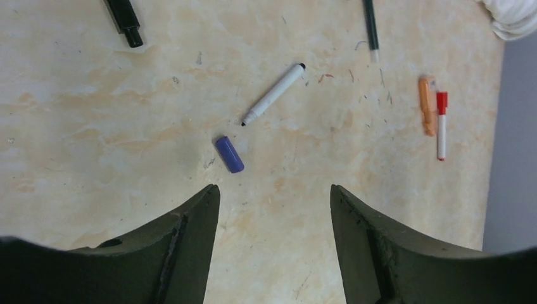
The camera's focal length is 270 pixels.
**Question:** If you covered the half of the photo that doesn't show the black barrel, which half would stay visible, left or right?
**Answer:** left

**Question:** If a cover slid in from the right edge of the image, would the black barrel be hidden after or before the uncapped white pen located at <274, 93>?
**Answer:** after

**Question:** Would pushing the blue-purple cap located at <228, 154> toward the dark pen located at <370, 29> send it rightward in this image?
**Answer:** yes

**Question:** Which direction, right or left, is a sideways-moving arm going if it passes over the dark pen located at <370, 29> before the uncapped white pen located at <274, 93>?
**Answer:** left

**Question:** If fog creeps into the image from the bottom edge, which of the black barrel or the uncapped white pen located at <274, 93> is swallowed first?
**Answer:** the uncapped white pen

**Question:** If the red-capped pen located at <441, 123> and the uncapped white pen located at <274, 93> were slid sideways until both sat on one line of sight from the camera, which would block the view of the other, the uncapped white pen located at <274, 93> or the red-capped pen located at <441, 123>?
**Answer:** the uncapped white pen

